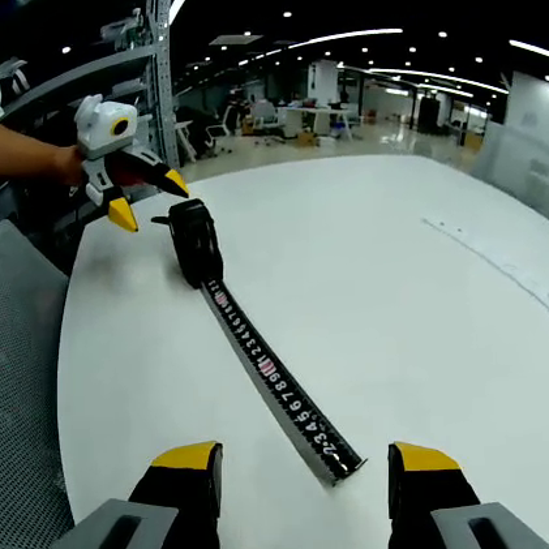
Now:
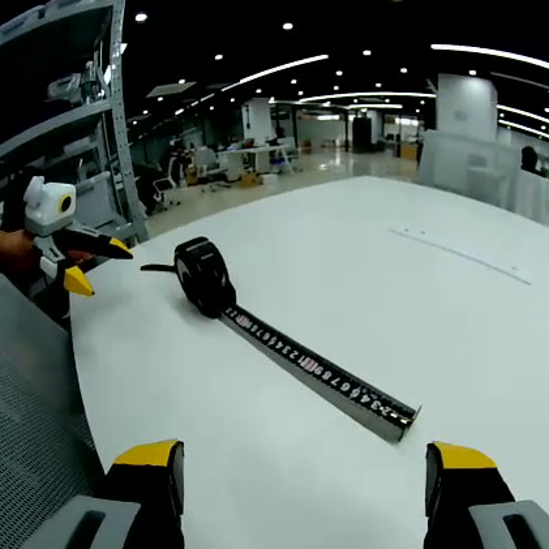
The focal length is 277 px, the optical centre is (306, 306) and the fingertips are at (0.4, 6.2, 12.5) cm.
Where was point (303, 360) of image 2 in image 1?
[263, 360]
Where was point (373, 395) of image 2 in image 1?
[321, 426]
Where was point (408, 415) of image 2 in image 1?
[352, 462]
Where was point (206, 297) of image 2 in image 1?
[189, 266]
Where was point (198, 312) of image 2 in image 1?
[184, 278]
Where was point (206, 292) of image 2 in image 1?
[190, 260]
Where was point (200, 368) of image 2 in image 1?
[164, 342]
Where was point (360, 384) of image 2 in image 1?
[312, 407]
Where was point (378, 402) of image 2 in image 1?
[324, 435]
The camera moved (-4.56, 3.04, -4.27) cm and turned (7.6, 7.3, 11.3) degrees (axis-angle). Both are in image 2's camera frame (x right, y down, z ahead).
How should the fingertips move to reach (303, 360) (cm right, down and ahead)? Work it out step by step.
In image 1: (263, 360)
Lens distortion: small
Corrected for the turn = (263, 360) rotated by (-7.6, -7.3, -11.3) degrees = (240, 413)
Parallax in x = 240 - 303 = -63 px
Pixels from centre = 240 - 306 = -66 px
Depth = (focal length * move right - pixels from centre * move ahead) / parallax = (277 * (-4.56) - (-66) * (-4.27)) / (-63) = (-1263.12 - 281.82) / (-63) = -1544.94 / (-63) = 24.5 cm
Right of the camera = (x - centre x) * depth / focal length = (303 - 306) * 24.5 / 277 = -0.3 cm
Down from the camera = (y - centre y) * depth / focal length = (360 - 306) * 24.5 / 277 = 4.8 cm
From the fingertips = (right, down, depth) - fingertips = (-0.3, 4.8, 24.5) - (0.4, 6.2, 12.5) = (-0.7, -1.4, 12.0) cm
Between the fingers? no
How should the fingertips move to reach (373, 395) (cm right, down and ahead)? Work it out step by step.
In image 1: (321, 426)
Lens distortion: small
Corrected for the turn = (321, 426) rotated by (-7.6, -7.3, -11.3) degrees = (314, 470)
Parallax in y = 470 - 395 = 75 px
Pixels from centre = 470 - 306 = 164 px
Depth = (focal length * move down - pixels from centre * move ahead) / parallax = (277 * 3.04 - 164 * (-4.27)) / 75 = (842.08 - (-700.28)) / 75 = 1542.36 / 75 = 20.6 cm
Right of the camera ≈ 5.2 cm
Down from the camera ≈ 7.0 cm
From the fingertips = (right, down, depth) - fingertips = (5.2, 7.0, 20.6) - (0.4, 6.2, 12.5) = (4.8, 0.8, 8.1) cm
Between the fingers? no
